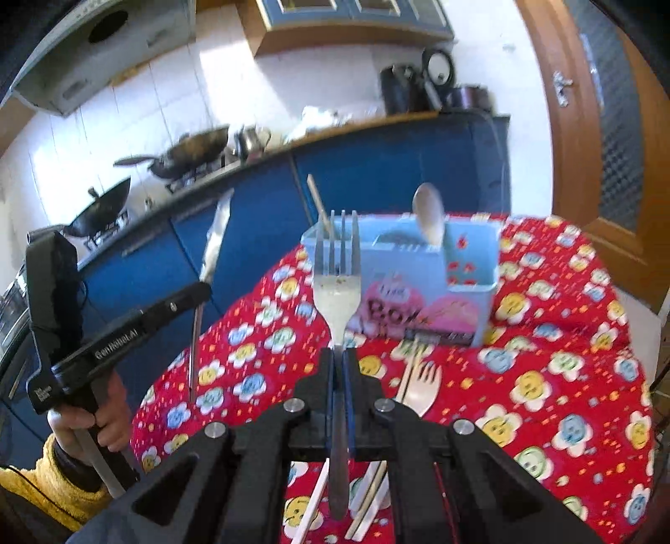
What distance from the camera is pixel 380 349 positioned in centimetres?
26.1

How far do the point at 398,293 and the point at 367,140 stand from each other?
0.698 m

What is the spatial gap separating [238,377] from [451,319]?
243 millimetres

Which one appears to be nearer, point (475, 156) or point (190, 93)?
point (190, 93)

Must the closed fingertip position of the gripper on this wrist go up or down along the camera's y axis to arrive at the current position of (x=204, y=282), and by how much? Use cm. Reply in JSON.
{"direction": "up", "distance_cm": 4.3}

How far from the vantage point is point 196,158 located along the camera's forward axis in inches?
26.66

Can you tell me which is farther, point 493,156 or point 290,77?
point 493,156

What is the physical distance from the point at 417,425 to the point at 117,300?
33.66 inches

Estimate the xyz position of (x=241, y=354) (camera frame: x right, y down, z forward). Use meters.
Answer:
(-0.122, 0.082, 0.309)

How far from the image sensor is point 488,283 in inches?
9.19

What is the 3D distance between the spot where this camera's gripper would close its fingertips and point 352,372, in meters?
0.029

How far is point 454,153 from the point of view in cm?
90.3

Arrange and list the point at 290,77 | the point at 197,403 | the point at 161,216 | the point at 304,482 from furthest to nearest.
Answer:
1. the point at 290,77
2. the point at 161,216
3. the point at 197,403
4. the point at 304,482

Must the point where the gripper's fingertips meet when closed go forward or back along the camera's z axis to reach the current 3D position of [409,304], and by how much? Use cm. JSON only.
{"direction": "forward", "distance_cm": 10.1}

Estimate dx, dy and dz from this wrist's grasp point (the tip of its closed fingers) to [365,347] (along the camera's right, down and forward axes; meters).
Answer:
(0.030, 0.024, 0.138)

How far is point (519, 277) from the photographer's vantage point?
0.900 feet

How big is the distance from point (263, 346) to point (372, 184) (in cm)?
68.9

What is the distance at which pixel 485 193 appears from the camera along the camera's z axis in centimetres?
110.0

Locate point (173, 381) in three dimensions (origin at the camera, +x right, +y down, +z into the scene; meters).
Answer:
(-0.226, 0.127, 0.289)

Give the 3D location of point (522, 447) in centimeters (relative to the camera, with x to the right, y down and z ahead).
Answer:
(14.1, 11.9, 12.8)

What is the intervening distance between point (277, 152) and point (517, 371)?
2.331 feet

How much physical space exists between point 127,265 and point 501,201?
1.729m

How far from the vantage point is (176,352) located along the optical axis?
0.711 meters

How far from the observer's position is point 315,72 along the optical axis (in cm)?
94.0

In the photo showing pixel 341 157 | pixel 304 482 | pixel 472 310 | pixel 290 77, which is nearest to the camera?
pixel 304 482

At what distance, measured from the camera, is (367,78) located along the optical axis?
1.049 metres

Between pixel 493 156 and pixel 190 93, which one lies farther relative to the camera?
pixel 493 156
